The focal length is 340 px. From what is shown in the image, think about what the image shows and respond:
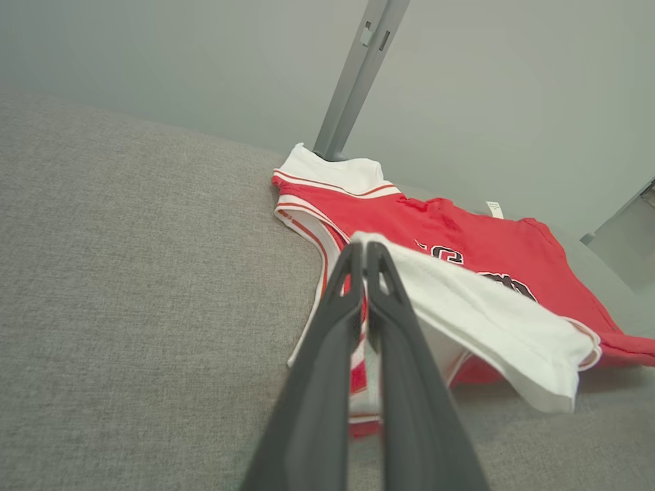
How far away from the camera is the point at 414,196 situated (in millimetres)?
445

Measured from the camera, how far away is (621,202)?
991 millimetres

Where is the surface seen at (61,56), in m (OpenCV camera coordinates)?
(-0.430, -0.305, 0.539)

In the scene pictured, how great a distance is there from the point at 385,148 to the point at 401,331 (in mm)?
735

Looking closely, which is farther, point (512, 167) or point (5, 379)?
point (512, 167)

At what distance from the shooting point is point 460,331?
12.4cm

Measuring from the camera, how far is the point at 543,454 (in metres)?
0.224

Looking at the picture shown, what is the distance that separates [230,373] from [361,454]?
8.6 centimetres

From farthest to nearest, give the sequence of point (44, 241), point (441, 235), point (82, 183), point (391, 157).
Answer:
point (391, 157), point (441, 235), point (82, 183), point (44, 241)

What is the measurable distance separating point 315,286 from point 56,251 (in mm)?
163

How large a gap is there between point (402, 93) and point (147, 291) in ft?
2.086

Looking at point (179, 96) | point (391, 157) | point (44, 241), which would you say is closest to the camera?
point (44, 241)

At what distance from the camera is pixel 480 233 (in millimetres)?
409

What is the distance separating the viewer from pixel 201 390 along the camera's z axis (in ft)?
0.593

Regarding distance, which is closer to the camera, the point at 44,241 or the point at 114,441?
the point at 114,441

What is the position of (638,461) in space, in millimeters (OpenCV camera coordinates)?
(264, 185, 255)

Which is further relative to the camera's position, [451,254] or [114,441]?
[451,254]

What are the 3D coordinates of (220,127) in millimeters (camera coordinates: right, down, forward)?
(-208, -231, 659)

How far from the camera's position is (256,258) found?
0.838 feet

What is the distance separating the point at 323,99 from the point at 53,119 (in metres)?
0.457

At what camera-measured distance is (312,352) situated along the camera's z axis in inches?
2.72

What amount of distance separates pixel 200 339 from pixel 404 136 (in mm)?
671

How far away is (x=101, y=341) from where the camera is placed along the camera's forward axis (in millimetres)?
181
